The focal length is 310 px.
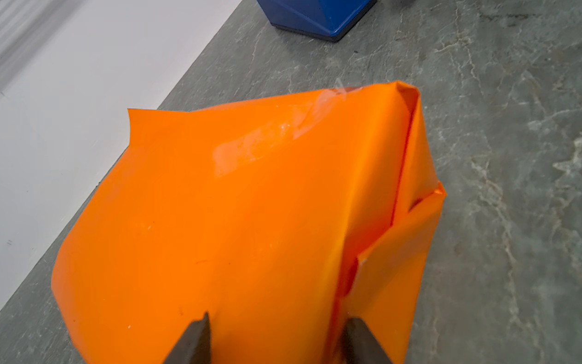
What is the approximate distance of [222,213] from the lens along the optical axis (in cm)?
13.0

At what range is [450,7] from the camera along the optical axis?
0.785 ft

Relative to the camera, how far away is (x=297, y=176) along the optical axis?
0.378 ft

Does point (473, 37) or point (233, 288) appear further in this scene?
point (473, 37)

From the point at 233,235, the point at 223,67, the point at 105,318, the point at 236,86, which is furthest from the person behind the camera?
the point at 223,67

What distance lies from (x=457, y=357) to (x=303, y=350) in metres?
0.08

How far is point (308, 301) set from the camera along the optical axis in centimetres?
8.7

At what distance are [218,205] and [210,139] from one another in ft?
0.15

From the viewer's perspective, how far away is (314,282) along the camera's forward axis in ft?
0.29

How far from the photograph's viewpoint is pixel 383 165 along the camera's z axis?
101 mm

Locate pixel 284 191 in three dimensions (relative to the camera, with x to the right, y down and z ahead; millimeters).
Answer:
(-3, 3, 115)

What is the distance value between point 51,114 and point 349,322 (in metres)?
0.52

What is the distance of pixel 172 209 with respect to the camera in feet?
0.50

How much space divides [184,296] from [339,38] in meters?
0.26

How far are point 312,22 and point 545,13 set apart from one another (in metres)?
0.18

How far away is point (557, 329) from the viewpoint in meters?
0.12

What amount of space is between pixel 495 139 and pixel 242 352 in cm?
15.8

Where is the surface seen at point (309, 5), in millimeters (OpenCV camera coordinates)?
(17, -160, 293)

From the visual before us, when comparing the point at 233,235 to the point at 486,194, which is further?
the point at 486,194

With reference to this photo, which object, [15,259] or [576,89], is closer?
[576,89]

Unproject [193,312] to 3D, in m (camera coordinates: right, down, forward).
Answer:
(-0.035, 0.043, 0.112)

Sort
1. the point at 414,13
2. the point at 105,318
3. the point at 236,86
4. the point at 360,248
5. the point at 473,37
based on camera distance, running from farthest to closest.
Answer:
the point at 236,86
the point at 414,13
the point at 473,37
the point at 105,318
the point at 360,248

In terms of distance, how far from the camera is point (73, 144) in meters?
0.45
